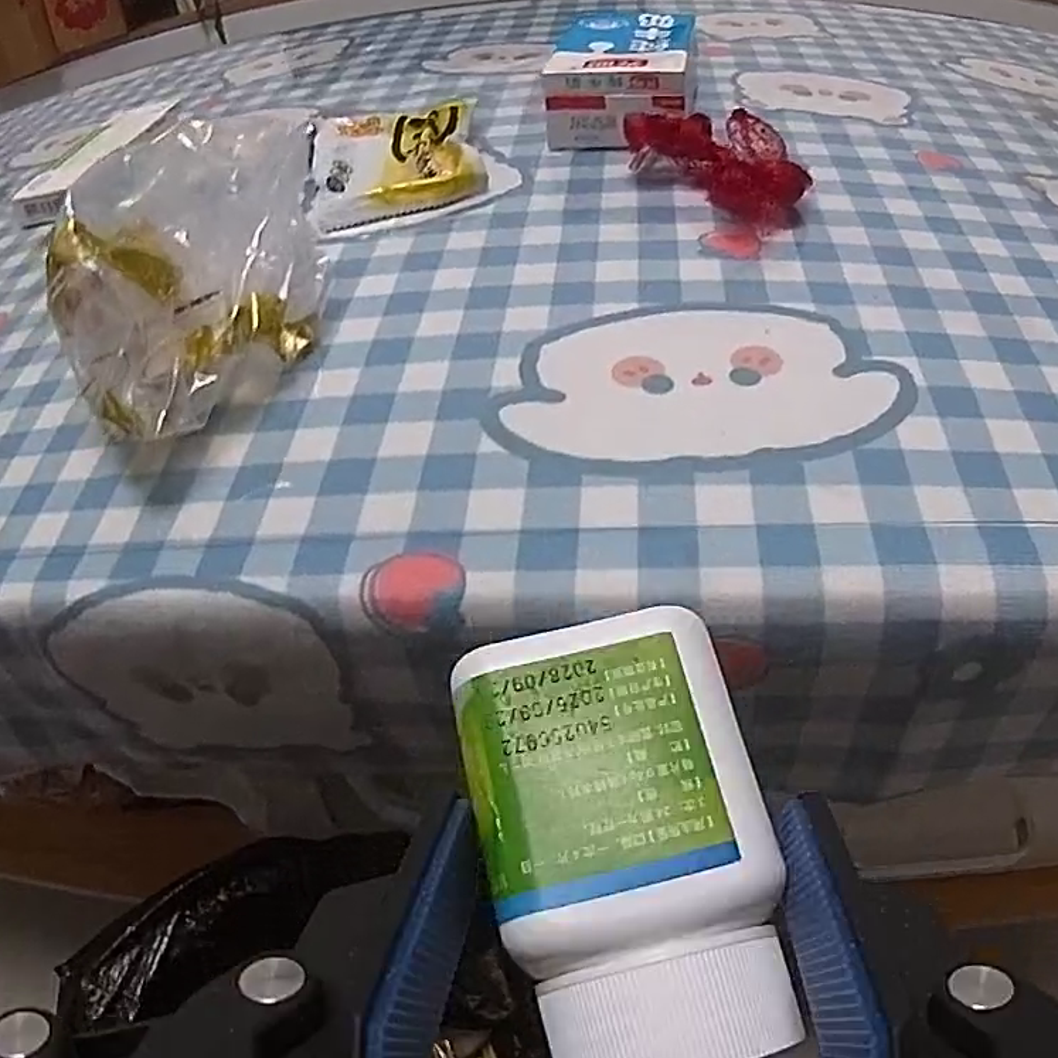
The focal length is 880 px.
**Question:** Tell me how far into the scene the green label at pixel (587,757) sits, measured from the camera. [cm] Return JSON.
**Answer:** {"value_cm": 11.7}

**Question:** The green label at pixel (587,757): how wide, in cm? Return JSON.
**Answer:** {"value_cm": 3.3}

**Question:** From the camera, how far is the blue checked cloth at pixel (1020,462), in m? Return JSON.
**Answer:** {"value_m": 0.235}

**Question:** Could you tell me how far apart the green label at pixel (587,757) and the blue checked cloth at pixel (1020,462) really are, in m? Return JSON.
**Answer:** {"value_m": 0.178}

